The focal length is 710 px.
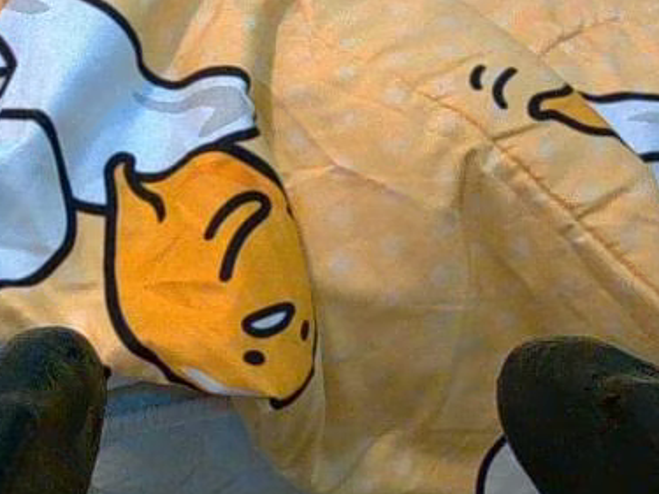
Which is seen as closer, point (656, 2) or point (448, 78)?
point (448, 78)

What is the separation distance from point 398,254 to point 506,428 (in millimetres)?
271

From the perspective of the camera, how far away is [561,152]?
37.6cm

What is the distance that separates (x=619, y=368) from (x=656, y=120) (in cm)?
40.3

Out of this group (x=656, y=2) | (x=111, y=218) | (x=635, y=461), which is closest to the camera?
(x=635, y=461)

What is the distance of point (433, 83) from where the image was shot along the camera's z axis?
38.8 centimetres

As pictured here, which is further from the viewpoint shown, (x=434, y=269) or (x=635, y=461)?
(x=434, y=269)

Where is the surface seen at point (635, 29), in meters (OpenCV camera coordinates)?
(0.196, -0.140, 0.494)

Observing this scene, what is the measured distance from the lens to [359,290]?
0.370 m

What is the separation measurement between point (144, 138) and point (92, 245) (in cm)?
6.2

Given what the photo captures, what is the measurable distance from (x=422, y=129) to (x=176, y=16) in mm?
143

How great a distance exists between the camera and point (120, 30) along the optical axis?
1.174 feet

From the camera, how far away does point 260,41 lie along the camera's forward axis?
1.265 ft

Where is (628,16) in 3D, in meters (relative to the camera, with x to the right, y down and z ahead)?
(0.194, -0.150, 0.503)

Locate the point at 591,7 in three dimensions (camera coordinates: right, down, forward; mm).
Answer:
(172, -158, 508)

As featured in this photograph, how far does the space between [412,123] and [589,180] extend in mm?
93

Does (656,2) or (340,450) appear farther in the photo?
(656,2)

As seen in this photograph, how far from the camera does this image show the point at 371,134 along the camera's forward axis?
37.7cm

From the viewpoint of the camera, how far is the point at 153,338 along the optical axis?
0.309 meters

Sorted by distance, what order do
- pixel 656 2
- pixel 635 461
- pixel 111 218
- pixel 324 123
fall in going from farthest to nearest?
pixel 656 2
pixel 324 123
pixel 111 218
pixel 635 461

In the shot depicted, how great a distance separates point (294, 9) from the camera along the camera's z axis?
1.367 feet

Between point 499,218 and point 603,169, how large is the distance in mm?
56

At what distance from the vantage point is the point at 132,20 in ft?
1.188
